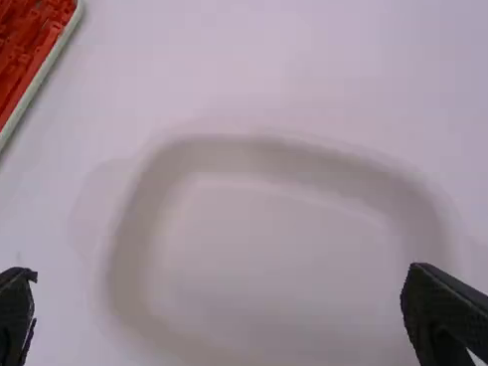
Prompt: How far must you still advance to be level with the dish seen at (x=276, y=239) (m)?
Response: About 0.129 meters

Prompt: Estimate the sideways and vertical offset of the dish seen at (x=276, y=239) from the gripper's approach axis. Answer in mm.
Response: Right 36 millimeters / down 91 millimeters

